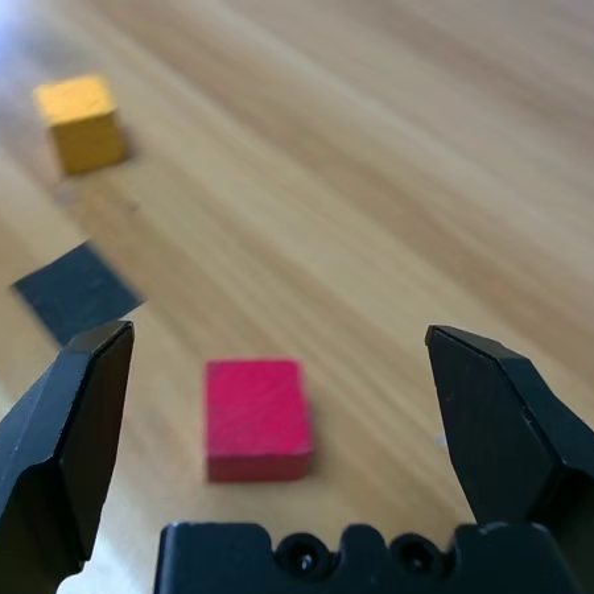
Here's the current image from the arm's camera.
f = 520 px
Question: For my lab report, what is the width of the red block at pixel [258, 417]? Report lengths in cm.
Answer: 4.1 centimeters

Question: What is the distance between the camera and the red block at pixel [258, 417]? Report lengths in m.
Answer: 0.199 meters

